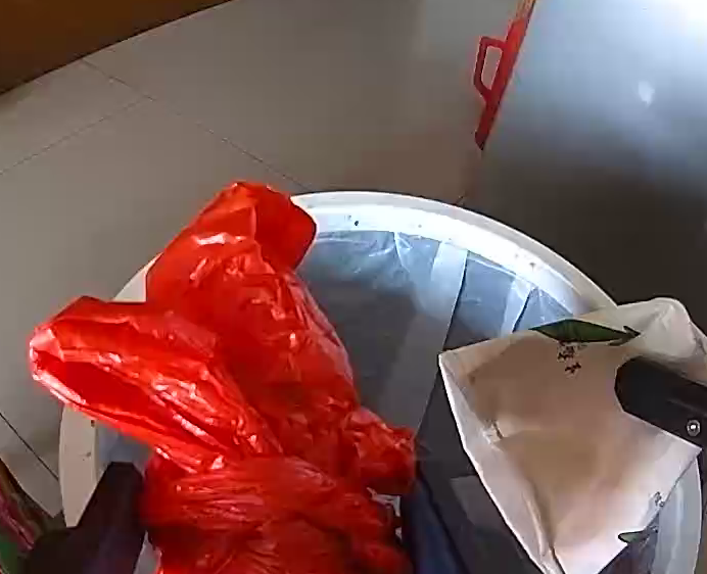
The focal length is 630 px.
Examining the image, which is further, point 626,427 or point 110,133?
point 110,133

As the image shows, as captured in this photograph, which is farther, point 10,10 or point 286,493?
point 10,10

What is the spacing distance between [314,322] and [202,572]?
51mm

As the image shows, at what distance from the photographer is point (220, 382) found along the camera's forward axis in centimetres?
10.0

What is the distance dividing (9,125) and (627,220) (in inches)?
40.52

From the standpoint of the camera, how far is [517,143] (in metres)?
0.670

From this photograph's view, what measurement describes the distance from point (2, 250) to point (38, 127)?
0.317 meters

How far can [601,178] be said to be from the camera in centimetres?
62.0

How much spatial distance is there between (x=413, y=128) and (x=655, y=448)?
1.114 metres

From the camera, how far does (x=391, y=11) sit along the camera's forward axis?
5.355ft

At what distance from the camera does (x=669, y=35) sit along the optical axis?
0.491 m

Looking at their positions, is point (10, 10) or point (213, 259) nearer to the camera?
point (213, 259)

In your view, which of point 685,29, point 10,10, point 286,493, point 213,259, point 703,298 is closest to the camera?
point 286,493

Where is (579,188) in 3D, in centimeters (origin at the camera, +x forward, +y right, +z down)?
(64.5, 24.6, -10.7)

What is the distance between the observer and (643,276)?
64.1 cm

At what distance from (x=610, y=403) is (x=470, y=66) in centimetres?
144.3

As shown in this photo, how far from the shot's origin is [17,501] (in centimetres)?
21.4

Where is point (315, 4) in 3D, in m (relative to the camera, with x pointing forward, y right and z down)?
(1.570, -0.085, -0.759)

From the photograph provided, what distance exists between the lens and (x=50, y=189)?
92.9 centimetres

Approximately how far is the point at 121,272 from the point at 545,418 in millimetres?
768

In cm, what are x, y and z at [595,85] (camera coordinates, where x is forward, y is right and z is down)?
(57.1, 24.4, -19.9)

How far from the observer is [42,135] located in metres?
1.010

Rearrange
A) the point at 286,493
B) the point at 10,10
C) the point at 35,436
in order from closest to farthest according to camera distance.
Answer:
1. the point at 286,493
2. the point at 35,436
3. the point at 10,10
